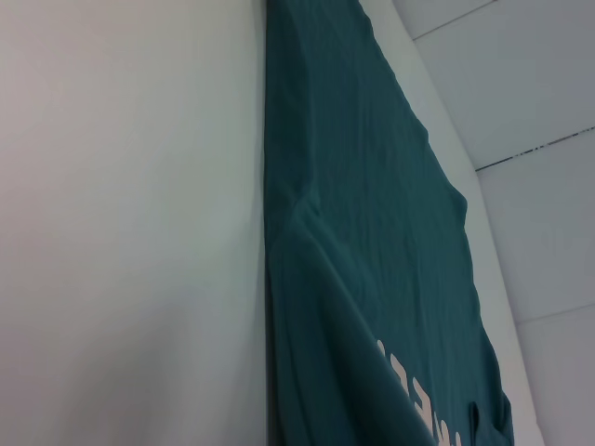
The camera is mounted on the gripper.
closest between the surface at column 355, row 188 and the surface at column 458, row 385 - The surface at column 355, row 188.
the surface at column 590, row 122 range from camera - 118.7 cm.
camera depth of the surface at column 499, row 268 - 111.8 cm.
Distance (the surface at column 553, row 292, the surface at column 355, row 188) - 76.0 cm.
